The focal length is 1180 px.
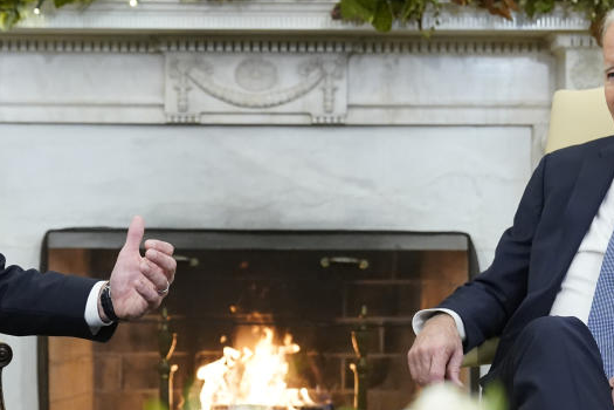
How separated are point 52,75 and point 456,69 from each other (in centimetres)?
125

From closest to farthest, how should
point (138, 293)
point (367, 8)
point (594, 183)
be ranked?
point (138, 293) < point (594, 183) < point (367, 8)

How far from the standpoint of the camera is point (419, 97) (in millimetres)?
3667

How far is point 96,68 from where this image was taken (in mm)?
3643

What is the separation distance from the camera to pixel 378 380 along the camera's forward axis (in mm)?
3753

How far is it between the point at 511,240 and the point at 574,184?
163mm

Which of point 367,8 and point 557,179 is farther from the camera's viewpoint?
point 367,8

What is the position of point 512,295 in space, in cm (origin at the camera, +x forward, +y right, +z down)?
(233, 40, 18)

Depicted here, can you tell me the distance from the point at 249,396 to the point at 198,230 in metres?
0.54

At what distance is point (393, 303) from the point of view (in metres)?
3.76

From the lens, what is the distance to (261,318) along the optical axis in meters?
3.72

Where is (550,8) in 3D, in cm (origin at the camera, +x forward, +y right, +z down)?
(339, 68, -55)

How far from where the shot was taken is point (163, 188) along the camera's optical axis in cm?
370

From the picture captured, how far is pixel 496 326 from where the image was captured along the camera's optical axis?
227 centimetres

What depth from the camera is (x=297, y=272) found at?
3715 millimetres

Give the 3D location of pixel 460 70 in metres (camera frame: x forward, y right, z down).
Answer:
(3.67, 0.47, -0.41)

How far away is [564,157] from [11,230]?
192 centimetres

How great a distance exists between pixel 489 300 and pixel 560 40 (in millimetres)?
1476

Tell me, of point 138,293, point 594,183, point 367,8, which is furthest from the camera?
point 367,8

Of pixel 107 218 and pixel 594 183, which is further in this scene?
pixel 107 218

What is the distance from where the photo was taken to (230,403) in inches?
143

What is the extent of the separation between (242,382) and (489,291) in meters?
1.52

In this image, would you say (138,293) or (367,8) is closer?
(138,293)
